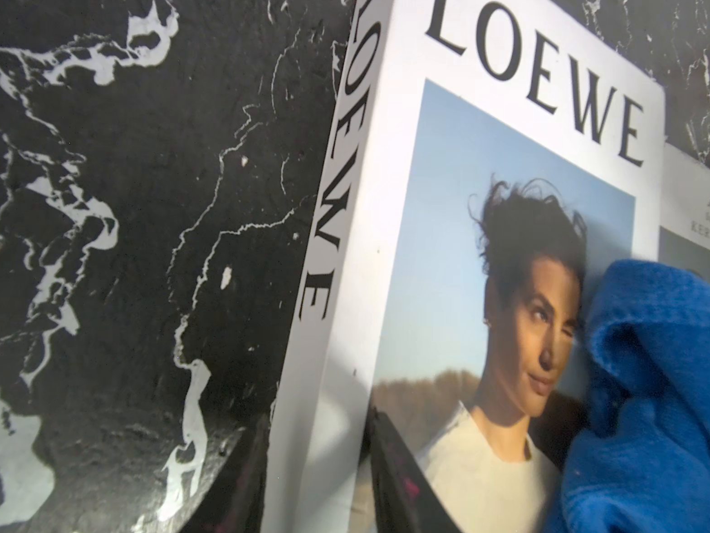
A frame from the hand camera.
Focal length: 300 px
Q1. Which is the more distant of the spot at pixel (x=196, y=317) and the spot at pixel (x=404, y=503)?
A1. The spot at pixel (x=196, y=317).

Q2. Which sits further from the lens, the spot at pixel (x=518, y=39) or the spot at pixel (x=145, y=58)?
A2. The spot at pixel (x=518, y=39).

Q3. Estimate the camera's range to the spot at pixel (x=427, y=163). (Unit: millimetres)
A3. 108 mm.

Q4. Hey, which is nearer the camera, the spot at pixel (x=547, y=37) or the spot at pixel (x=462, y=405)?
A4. The spot at pixel (x=462, y=405).

